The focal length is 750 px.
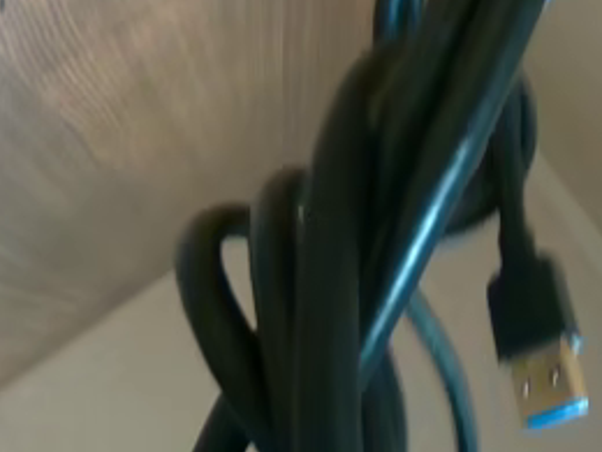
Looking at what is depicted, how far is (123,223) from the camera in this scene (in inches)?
23.80

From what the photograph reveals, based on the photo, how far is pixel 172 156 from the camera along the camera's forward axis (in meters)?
0.548

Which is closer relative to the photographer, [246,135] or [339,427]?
[339,427]

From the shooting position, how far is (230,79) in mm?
496

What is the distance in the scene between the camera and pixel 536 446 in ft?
2.577

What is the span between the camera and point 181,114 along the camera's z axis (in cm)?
49.7

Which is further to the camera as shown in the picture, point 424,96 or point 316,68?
point 316,68

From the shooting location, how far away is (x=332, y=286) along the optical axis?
0.079 m

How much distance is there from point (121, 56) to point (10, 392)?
541 millimetres

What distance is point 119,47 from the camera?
0.387 meters

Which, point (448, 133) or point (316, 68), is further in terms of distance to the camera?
point (316, 68)

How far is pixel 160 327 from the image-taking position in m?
0.822

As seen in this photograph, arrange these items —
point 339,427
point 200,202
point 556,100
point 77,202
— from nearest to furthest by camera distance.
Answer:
1. point 339,427
2. point 77,202
3. point 200,202
4. point 556,100

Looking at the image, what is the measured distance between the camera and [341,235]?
3.18 inches

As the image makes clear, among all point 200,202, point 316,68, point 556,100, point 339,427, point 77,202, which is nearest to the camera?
point 339,427

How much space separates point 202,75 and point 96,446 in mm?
493

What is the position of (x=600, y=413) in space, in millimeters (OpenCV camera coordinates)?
(331, 206, 791)

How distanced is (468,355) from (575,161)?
23.9 centimetres

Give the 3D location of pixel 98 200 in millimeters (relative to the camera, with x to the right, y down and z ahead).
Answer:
(-138, -16, 533)

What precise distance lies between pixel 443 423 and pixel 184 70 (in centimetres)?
49.7

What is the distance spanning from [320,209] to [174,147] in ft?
1.521

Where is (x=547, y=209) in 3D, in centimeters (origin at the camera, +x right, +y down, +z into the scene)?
(28.0, -1.8, 83.6)

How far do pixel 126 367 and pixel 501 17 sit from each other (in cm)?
78.4
